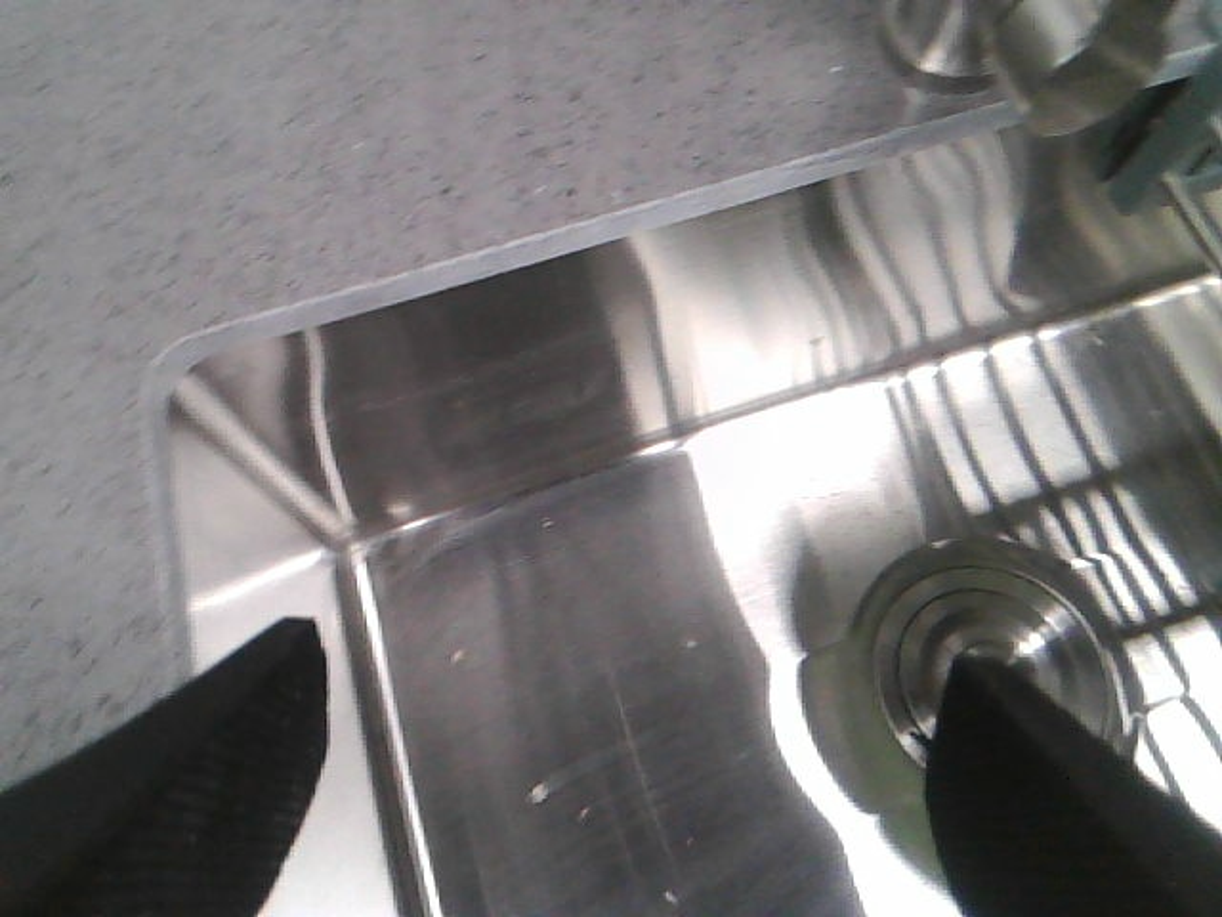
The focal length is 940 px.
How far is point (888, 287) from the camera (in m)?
0.442
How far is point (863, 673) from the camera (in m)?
0.472
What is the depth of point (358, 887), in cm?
38.3
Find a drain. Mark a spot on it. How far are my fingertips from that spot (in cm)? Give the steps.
Where the fingertips would meet: at (590, 652), depth ≈ 12.0 cm
Drain: at (999, 600), depth ≈ 49.1 cm
Forward = object depth - fingertip depth = 49.1 - 12.0 = 37.1 cm
Right of the fingertips ≈ 21.2 cm
Down from the fingertips ≈ 6.5 cm
Straight-line distance = √(forward² + right² + down²) = √(37.1² + 21.2² + 6.5²) = 43.2 cm
